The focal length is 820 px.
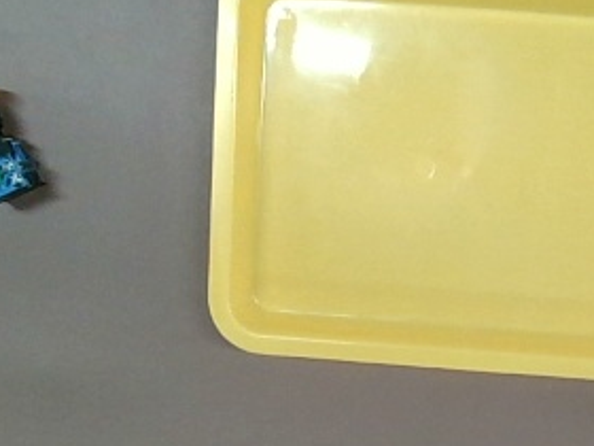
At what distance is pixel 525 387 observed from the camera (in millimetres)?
555

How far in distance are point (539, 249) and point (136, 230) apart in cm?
28.3

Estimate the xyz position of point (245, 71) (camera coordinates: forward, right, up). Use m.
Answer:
(0.568, -0.032, 0.100)

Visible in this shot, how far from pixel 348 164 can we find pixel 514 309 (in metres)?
0.152

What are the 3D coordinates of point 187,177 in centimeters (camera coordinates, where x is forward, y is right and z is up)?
(59.9, -7.3, 3.1)

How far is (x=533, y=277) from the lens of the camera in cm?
55.2

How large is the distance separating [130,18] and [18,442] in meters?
0.315

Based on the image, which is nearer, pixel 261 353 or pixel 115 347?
pixel 261 353

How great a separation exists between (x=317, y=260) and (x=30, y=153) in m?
0.213

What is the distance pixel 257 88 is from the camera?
1.900 feet

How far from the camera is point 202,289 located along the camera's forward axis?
601mm

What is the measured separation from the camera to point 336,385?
0.583 meters

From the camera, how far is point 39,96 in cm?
61.7

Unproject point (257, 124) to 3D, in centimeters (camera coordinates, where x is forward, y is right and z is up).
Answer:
(58.2, -2.5, 6.6)

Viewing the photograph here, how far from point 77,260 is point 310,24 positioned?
23.4 cm

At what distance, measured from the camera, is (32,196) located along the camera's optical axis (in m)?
0.623

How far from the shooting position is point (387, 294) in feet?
1.882

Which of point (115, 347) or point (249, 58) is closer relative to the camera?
point (249, 58)

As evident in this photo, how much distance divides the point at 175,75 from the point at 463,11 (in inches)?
7.95

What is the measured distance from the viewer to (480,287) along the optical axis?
560 mm

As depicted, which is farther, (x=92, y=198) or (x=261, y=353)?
(x=92, y=198)
